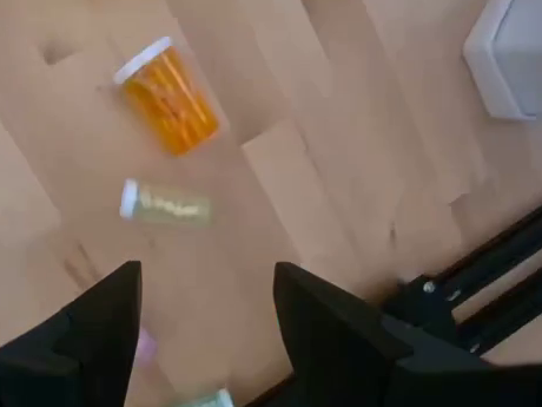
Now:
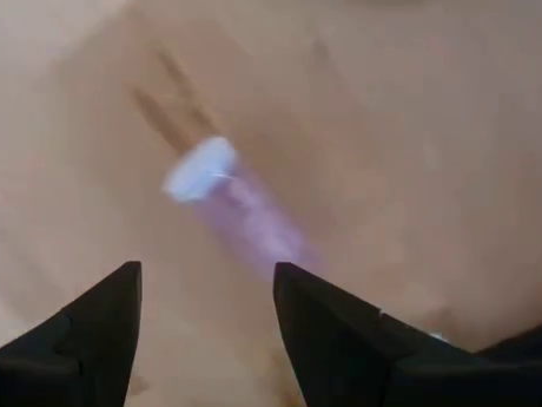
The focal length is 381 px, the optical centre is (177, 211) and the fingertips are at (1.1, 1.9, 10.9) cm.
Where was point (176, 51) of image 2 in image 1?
[86, 245]
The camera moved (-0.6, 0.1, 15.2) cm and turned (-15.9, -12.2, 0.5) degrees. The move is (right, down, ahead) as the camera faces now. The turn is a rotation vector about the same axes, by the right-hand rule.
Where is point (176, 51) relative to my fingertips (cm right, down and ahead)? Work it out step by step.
Match in image 1: (86, 245)
Lens distortion: small
With the camera's turn undone = (86, 245) rotated by (15.9, 12.2, -0.5) degrees = (168, 139)
Shift in y = 139 - 51 = 88 px
Pixels from centre = 139 - 211 = -72 px
Depth = (focal length × move down - pixels from centre × move ahead) / shift = (381 × 0.1 - (-72) × 15.2) / 88 = (38.1 - (-1094.4)) / 88 = 1132.5 / 88 = 12.9 cm
Right of the camera = (x - centre x) × depth / focal length = (176 - 177) × 12.9 / 381 = 0.0 cm
Down from the camera = (y - centre y) × depth / focal length = (51 - 211) × 12.9 / 381 = -5.4 cm
From the fingertips = (right, down, depth) - fingertips = (0.0, -5.4, 12.9) - (1.1, 1.9, 10.9) = (-1.1, -7.3, 2.0) cm
Between the fingers? no
